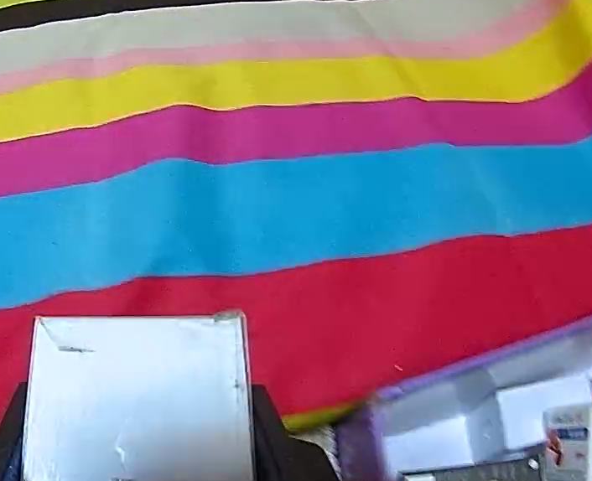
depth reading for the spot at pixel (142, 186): 9.4 inches
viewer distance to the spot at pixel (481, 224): 10.3 inches
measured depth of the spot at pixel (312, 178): 10.2 inches
